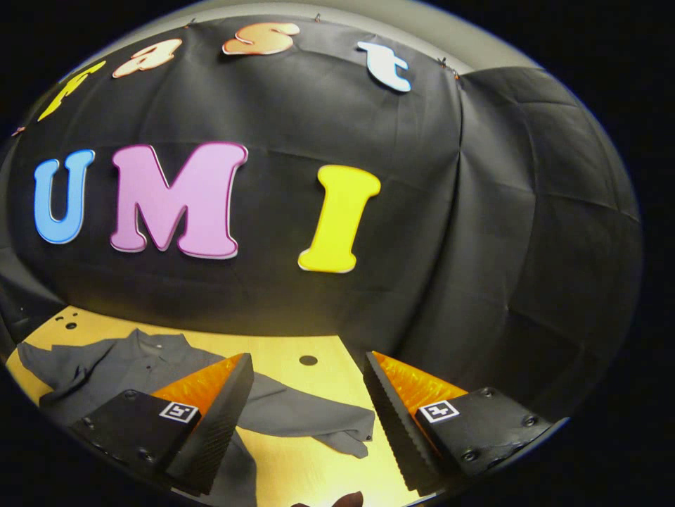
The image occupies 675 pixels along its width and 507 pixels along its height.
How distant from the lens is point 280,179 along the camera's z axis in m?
0.474

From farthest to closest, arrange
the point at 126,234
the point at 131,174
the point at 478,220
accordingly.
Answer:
the point at 478,220
the point at 126,234
the point at 131,174

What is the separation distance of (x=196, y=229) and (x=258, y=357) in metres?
0.421

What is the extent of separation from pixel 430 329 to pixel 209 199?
76.0 cm

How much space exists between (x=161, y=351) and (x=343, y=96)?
93.6cm

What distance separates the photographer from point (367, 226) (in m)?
0.599

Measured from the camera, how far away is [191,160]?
379mm

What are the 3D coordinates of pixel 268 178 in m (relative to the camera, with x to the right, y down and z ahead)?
(-0.148, -0.192, 0.462)

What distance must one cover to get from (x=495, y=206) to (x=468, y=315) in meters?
0.378

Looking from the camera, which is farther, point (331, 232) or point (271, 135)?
point (331, 232)

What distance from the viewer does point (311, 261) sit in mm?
571

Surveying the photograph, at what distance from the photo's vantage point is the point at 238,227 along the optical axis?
47.7cm

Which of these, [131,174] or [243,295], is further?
[243,295]

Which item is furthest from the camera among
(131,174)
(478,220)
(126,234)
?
(478,220)

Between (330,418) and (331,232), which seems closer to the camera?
(330,418)

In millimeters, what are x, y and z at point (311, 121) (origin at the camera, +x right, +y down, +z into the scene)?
(-49, -360, 455)

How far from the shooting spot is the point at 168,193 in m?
0.383

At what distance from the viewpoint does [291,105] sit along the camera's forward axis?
42.4 cm

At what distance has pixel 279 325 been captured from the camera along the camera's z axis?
0.639 m

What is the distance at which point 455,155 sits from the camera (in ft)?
2.145

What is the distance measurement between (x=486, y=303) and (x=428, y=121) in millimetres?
652

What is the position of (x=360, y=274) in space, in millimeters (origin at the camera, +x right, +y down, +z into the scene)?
(67, 70, 646)

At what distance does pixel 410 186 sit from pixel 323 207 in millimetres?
279
